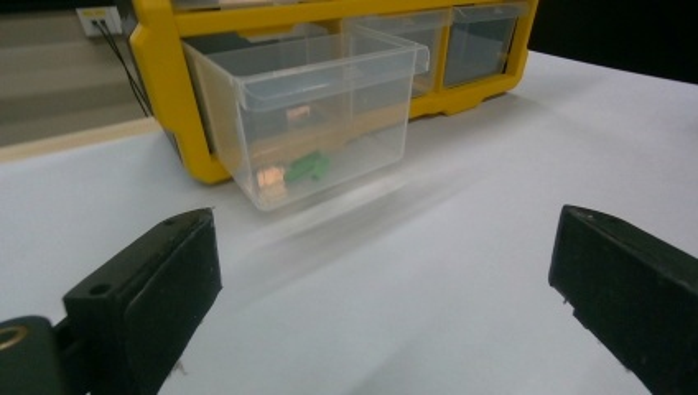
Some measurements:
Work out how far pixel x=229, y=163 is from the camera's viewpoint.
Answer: The depth is 22.6 cm.
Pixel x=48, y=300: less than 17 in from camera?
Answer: Yes.
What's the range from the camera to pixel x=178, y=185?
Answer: Estimated at 26.9 cm.
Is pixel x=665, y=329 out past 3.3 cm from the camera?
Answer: Yes.
